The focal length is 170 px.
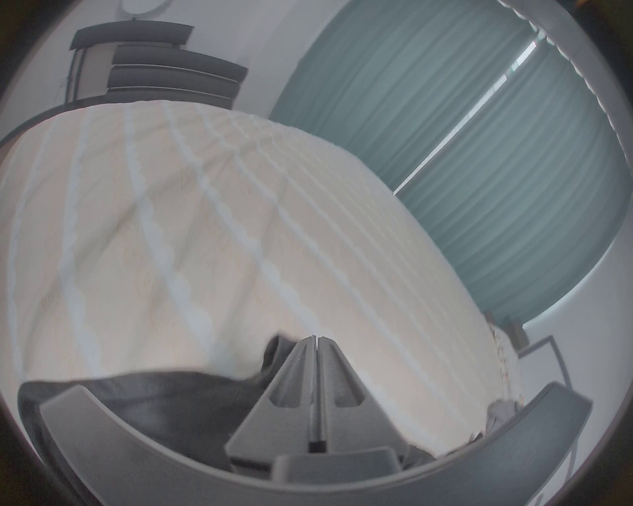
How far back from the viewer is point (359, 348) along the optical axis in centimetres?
16.2

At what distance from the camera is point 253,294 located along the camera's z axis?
0.134 metres

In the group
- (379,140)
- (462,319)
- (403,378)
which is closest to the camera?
(403,378)

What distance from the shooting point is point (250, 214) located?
18.3 cm

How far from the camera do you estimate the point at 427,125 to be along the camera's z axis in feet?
3.046

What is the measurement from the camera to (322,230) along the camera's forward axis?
9.74 inches

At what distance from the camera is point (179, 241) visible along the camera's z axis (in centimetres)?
11.8

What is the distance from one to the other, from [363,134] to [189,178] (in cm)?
149.2

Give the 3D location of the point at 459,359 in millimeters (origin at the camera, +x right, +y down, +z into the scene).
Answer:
(336, 250, 284)

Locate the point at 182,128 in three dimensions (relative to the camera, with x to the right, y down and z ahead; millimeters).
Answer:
(-219, -203, 194)

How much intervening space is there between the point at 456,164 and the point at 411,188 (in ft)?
1.292

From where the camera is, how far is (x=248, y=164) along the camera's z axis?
24.1 centimetres

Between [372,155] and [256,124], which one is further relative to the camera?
[372,155]

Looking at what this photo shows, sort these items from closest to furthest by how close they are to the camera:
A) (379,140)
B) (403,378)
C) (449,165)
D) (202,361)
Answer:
(202,361) → (403,378) → (449,165) → (379,140)

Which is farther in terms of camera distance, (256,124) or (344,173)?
(344,173)

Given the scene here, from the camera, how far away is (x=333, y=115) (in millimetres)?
1277

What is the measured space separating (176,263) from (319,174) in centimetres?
36.2

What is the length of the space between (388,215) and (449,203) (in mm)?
928

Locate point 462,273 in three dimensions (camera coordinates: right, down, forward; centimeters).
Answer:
(119.6, 17.0, 112.3)

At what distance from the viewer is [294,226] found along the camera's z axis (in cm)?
21.7

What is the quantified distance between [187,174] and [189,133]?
0.122 metres

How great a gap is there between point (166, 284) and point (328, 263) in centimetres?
16.9

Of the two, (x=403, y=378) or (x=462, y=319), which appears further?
(x=462, y=319)
